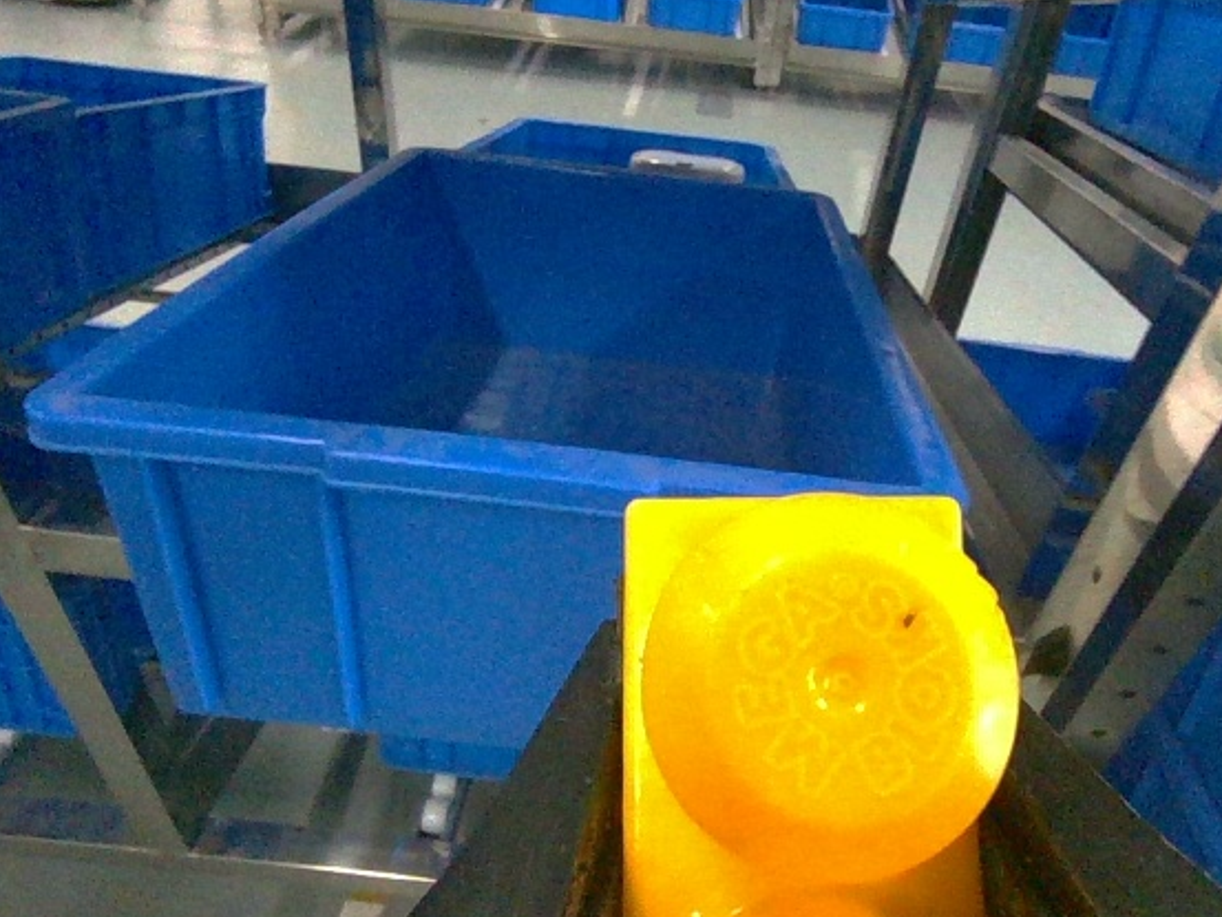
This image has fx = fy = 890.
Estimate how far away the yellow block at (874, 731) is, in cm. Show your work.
Real span ≈ 3.0 cm
Edge pixels: (626, 731), (1013, 731)
Apparent span = 1013 − 626 = 387 px
Distance = focal length × real span / apparent span = 890 × 3.0 / 387 = 6.9 cm
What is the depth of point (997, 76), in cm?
100.5
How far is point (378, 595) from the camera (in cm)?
36.4
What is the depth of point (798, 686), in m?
0.065
